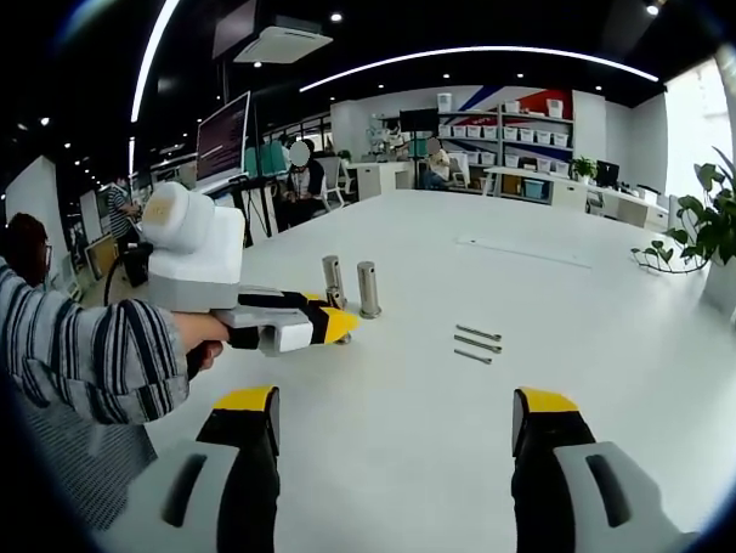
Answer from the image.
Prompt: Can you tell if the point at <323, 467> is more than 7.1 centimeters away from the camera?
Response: yes

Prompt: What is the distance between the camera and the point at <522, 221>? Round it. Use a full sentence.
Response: As far as I can tell, the point at <522, 221> is 61 centimeters from the camera.

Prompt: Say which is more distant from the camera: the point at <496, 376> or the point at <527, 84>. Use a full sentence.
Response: When the point at <496, 376> and the point at <527, 84> are compared by camera distance, the farther is the point at <527, 84>.

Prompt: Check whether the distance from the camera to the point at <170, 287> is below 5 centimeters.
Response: no

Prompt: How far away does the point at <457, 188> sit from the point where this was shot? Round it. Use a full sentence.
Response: The z-distance from the camera to the point at <457, 188> is 404 centimeters.

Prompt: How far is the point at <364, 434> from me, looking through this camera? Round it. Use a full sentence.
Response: The camera sees the point at <364, 434> at a depth of 17 centimeters.

